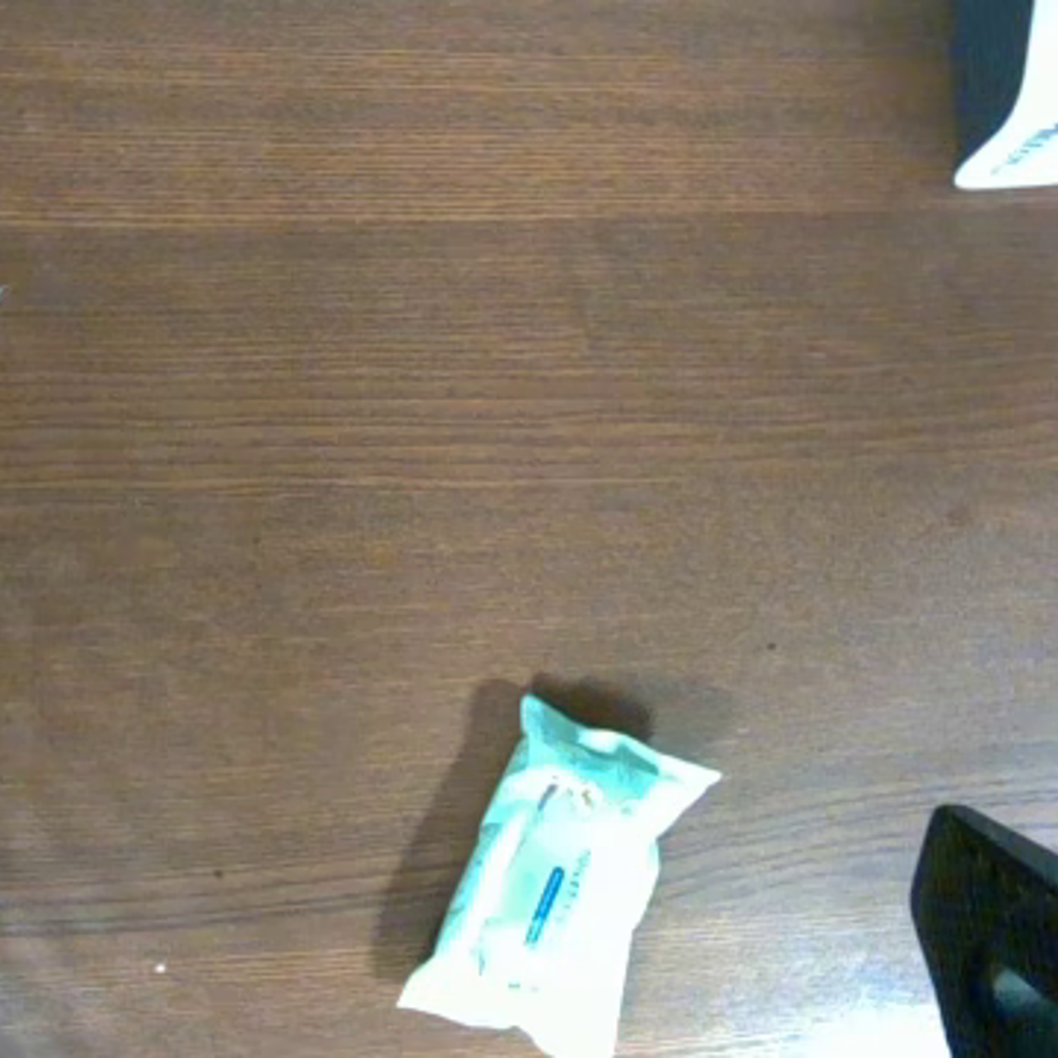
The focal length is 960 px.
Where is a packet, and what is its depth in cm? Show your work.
Position in the image: (524, 971)
Opposite edges: (475, 854), (638, 921)
Span in the image = sqrt((638 - 475)^2 + (921 - 854)^2) = 176 px
True span: about 6.4 cm
Depth = focal length * true span / span in the image = 960 * 6.4 / 176 = 34.9 cm
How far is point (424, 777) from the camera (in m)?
0.373
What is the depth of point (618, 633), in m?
0.379
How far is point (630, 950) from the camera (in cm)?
38.1
